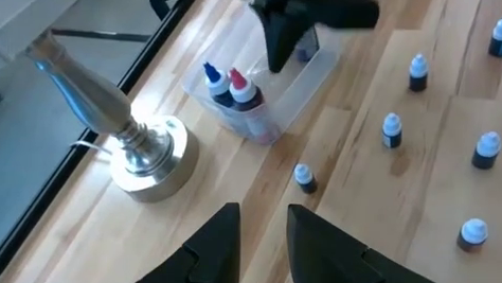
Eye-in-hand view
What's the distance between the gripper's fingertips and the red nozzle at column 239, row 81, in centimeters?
Around 29.4 centimeters.

